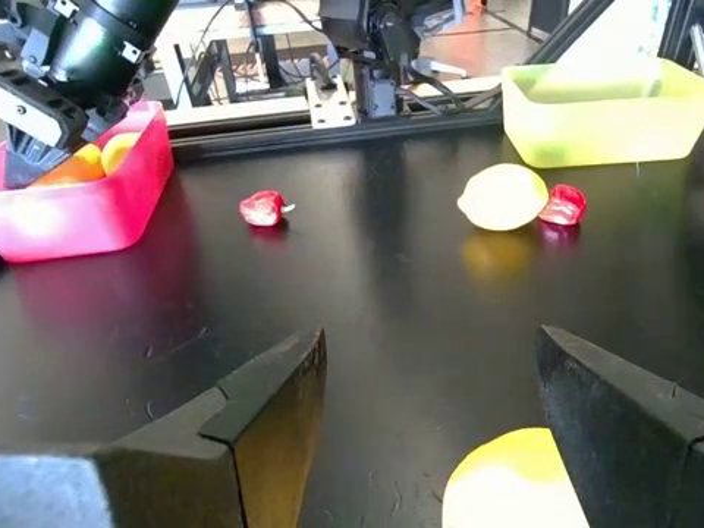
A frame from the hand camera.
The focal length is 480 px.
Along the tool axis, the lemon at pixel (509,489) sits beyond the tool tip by 0.036 m.
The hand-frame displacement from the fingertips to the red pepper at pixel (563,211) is 0.126 m right, 0.033 m down and 0.280 m forward.
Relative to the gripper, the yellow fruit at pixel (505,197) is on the right.
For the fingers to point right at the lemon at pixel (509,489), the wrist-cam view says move down.
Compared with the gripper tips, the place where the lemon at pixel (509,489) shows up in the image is lower.
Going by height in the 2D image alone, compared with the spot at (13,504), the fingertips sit higher.
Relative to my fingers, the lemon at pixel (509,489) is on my right.
